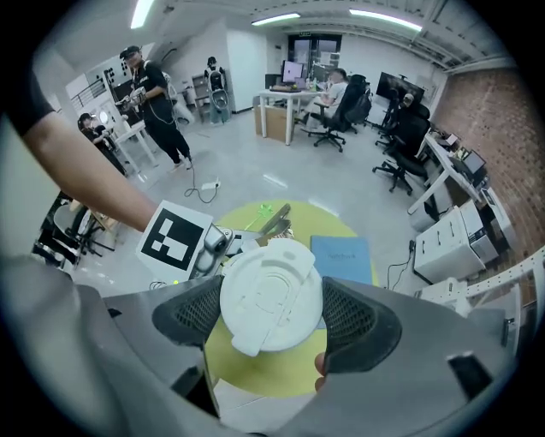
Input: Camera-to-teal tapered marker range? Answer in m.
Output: I don't see the teal tapered marker anywhere in the frame.
Input: Which is at less depth: pixel <198, 203> or pixel <205, 101>?
Output: Pixel <198, 203> is closest.
Input: Using depth, how far is the round white lid at <272, 295> from pixel <254, 195>? Answer in m.
Output: Roughly 1.27 m in a straight line.
